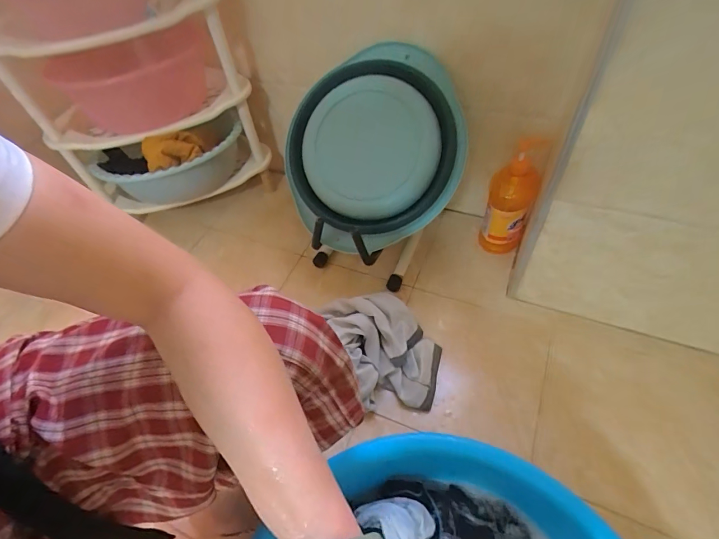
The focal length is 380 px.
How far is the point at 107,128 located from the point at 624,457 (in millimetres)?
1210

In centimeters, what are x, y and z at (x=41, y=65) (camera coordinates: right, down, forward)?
(-69.4, -44.5, 82.4)

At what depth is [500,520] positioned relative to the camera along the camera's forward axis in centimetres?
52.7

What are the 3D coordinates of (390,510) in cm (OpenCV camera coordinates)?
(4.2, 32.8, 52.0)

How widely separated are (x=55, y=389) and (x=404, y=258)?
0.699 m

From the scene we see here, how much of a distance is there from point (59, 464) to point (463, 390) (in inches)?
23.68

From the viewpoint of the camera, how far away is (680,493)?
1.986 ft

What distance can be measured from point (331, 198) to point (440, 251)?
308 millimetres

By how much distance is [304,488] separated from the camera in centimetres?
25.0

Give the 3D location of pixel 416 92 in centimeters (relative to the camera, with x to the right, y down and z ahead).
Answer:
(10.8, -33.7, 72.8)

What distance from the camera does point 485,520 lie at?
53.0 centimetres

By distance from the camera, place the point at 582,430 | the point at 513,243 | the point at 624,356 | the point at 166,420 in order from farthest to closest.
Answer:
the point at 513,243
the point at 624,356
the point at 582,430
the point at 166,420

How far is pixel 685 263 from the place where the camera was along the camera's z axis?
0.612 meters

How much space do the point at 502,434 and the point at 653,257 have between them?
15.22 inches

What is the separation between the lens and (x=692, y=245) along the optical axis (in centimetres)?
58.4

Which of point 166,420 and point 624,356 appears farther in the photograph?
point 624,356

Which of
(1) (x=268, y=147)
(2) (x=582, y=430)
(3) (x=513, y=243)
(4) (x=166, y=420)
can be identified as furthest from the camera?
(1) (x=268, y=147)

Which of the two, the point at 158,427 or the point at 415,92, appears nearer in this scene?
the point at 158,427

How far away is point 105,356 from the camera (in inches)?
13.36

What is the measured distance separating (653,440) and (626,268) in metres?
0.296

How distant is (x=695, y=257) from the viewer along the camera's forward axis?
1.960 feet

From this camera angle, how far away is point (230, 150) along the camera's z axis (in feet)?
3.072
